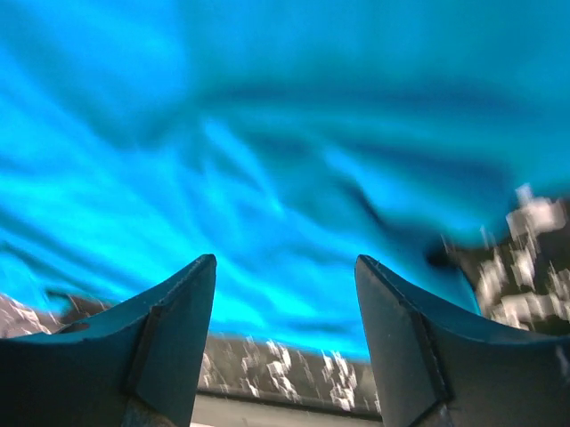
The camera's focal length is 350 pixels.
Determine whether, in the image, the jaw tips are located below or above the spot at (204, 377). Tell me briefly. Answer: The jaw tips appear above the spot at (204, 377) in the image.
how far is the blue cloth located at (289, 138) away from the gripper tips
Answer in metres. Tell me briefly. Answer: Estimated at 0.059 m.
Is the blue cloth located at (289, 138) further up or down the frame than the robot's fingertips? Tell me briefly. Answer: The blue cloth located at (289, 138) is further up in the frame.
